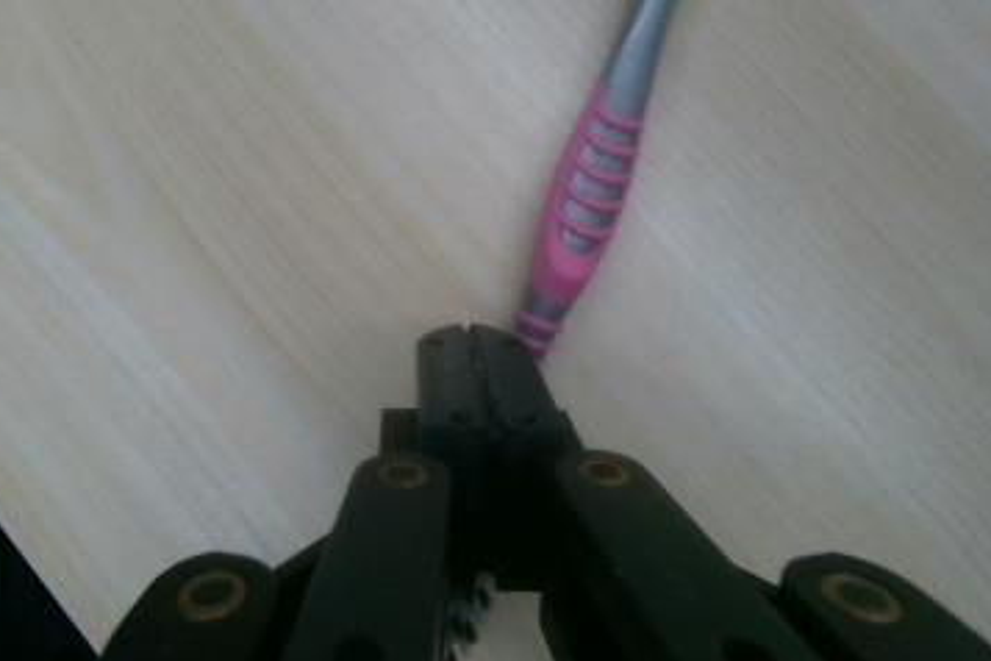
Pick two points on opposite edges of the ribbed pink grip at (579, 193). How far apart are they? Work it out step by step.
Real span ≈ 1.3 cm
Endpoints: (552, 183), (620, 208)
Span in the image = √((620 − 552)² + (208 − 183)²) = 72 px
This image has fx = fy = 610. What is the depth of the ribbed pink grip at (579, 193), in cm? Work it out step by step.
Distance = focal length × real span / span in the image = 610 × 1.3 / 72 = 11.0 cm
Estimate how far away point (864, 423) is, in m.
0.111
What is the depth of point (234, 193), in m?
0.124
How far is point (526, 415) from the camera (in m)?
0.076
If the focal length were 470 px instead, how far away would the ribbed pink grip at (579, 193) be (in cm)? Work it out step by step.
Distance = focal length × real span / span in the image = 470 × 1.3 / 72 = 8.5 cm
